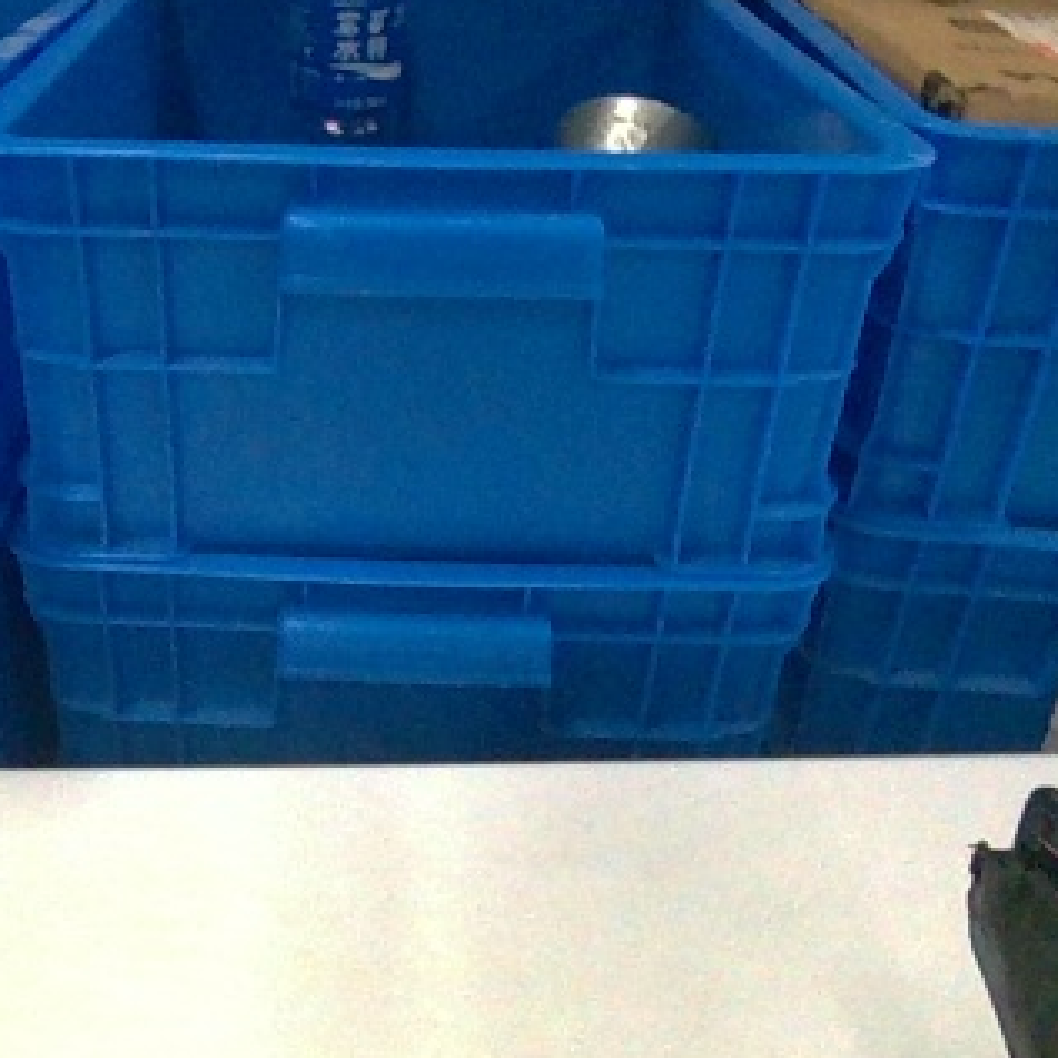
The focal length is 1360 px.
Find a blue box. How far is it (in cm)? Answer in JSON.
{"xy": [478, 338], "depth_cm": 45.3}
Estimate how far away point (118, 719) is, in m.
0.544
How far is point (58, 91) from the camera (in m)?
0.518
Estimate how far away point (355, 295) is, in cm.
44.5
